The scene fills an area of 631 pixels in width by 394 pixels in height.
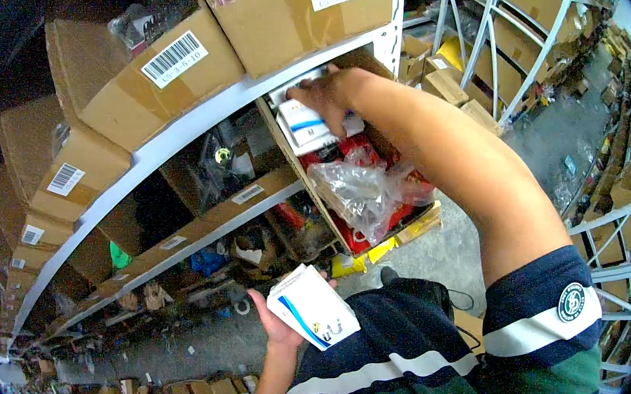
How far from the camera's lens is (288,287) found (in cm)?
33.5

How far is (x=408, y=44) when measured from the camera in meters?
1.594

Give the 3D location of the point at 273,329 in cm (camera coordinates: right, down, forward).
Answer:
(-7.0, 22.7, 36.6)

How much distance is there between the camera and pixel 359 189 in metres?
0.351

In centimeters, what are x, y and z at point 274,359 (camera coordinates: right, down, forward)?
(-7.4, 30.2, 37.1)

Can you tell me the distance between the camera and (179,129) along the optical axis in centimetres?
24.5

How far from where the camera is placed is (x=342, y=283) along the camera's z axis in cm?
139.3

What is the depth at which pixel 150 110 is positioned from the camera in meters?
0.176

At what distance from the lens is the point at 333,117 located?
14.02 inches

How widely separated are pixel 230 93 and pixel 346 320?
35.7cm

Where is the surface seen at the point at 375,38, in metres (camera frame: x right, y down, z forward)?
(0.077, -0.198, 0.250)

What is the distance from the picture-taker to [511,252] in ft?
0.415

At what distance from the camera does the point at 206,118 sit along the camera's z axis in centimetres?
24.7
